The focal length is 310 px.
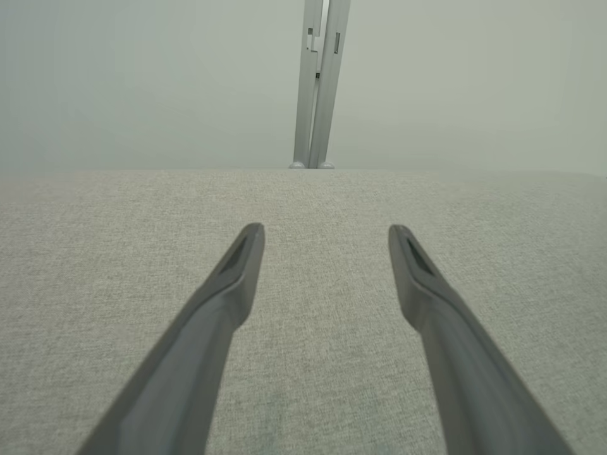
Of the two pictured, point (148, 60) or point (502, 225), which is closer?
point (502, 225)

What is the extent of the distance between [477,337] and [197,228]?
0.23 metres

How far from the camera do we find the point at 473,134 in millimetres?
720

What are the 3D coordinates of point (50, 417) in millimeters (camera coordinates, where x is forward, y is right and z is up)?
(142, -115, -87)

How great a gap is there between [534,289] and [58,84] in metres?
0.73

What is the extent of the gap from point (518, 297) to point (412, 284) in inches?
7.79

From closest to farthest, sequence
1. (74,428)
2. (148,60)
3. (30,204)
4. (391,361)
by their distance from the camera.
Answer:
(74,428)
(391,361)
(30,204)
(148,60)

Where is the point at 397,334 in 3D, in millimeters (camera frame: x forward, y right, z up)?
(189, 59, -66)

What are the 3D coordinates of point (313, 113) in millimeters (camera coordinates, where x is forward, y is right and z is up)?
(629, 24, 238)

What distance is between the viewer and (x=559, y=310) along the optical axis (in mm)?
215

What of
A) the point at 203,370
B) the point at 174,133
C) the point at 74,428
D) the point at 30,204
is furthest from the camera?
the point at 174,133

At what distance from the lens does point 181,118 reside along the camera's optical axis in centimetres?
59.1

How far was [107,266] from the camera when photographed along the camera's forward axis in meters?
0.22

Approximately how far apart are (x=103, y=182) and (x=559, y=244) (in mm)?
453

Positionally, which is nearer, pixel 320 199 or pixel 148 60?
pixel 320 199

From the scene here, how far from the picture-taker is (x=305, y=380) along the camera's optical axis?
164mm

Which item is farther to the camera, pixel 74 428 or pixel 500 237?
pixel 500 237

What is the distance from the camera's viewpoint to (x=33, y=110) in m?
0.54

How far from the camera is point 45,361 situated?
16.1 cm

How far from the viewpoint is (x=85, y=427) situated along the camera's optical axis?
14.0 centimetres

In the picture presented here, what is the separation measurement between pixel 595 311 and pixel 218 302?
0.934ft

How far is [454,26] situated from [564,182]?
14.46 inches

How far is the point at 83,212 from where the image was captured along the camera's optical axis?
0.27 metres
